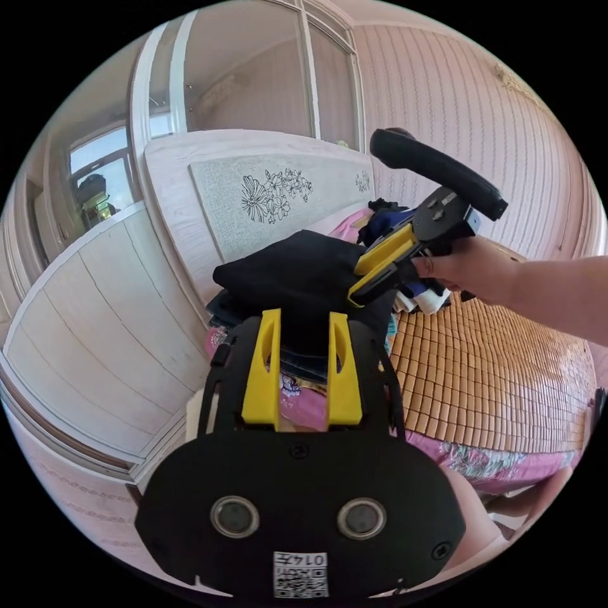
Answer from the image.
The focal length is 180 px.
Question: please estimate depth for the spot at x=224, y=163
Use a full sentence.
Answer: Seen from the camera, the spot at x=224, y=163 lies at a depth of 0.385 m.

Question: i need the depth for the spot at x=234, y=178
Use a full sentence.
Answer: From the lens, the spot at x=234, y=178 is about 0.432 m away.

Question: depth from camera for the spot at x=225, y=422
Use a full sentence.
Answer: The spot at x=225, y=422 sits 0.057 m from the camera.

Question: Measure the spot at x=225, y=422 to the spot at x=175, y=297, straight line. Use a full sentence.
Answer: The Euclidean distance from the spot at x=225, y=422 to the spot at x=175, y=297 measures 0.666 m.

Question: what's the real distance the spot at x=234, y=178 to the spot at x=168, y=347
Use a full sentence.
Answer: Between the spot at x=234, y=178 and the spot at x=168, y=347, the distance is 0.652 m.

